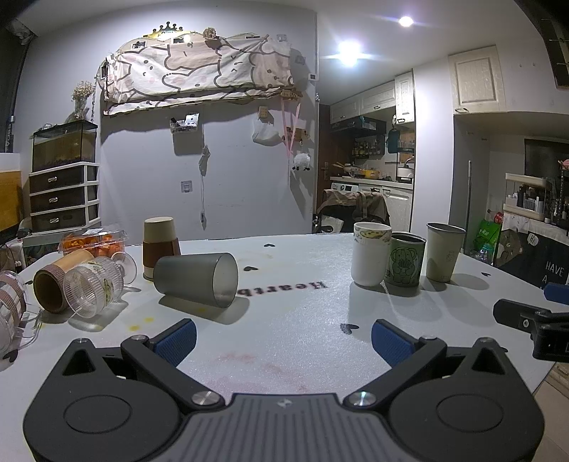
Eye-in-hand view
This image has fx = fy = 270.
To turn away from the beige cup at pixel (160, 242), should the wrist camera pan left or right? Right
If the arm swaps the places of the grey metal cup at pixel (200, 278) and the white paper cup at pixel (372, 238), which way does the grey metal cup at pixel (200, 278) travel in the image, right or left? Right
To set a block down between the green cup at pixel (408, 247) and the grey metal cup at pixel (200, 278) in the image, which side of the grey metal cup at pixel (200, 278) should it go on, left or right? Right
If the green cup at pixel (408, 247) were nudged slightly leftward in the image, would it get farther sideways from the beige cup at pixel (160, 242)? No
